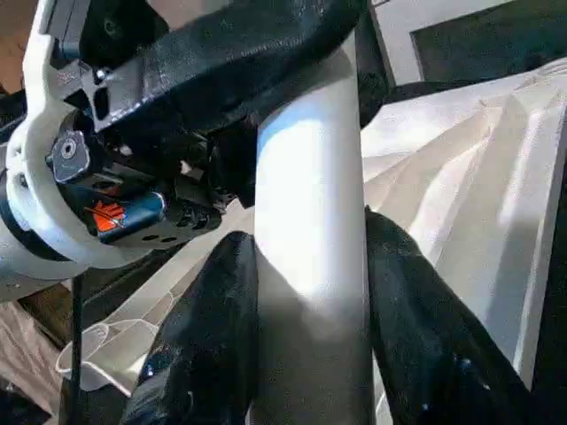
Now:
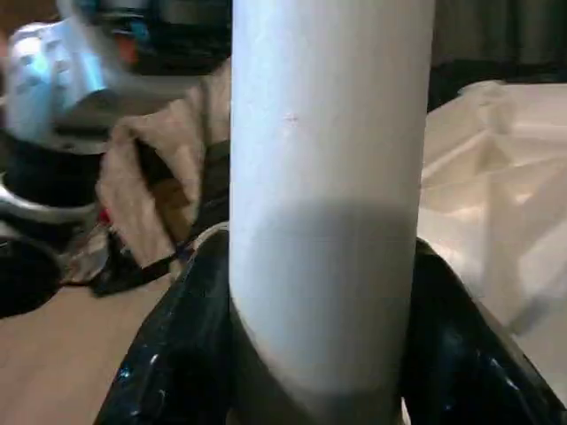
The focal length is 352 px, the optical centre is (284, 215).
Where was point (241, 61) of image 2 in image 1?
moved
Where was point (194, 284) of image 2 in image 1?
on the gripper
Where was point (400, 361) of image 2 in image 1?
on the gripper
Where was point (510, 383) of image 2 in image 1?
on the gripper
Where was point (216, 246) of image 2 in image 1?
on the gripper
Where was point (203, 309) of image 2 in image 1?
on the gripper
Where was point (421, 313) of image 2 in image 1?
on the gripper
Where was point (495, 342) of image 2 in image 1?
on the gripper
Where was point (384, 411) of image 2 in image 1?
on the gripper
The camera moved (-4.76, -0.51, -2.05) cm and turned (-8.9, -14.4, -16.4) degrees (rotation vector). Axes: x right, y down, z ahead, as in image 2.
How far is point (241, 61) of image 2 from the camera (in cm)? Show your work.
In image 1: it moved, so can't triangulate
Depth by eye ≈ 7.0 cm
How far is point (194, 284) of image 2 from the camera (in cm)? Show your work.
In image 1: it moves with the camera, so can't triangulate
Depth by eye ≈ 7.3 cm
